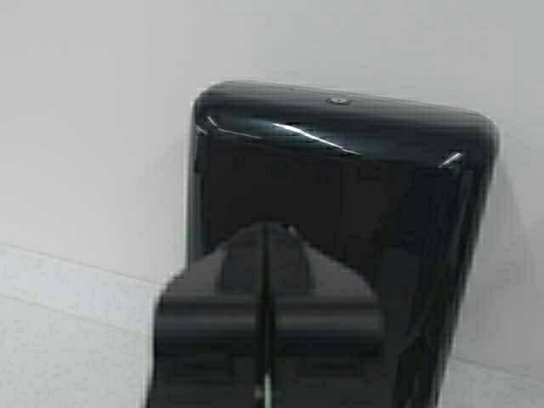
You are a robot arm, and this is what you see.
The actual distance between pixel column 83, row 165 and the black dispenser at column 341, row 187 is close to 44.9 cm.
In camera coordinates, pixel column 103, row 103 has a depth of 77.6 cm.
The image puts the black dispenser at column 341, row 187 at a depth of 53.2 cm.
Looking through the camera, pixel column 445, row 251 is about 53.6 cm away.
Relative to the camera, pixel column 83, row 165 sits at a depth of 82.2 cm.
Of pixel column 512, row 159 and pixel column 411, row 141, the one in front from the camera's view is pixel column 411, row 141.
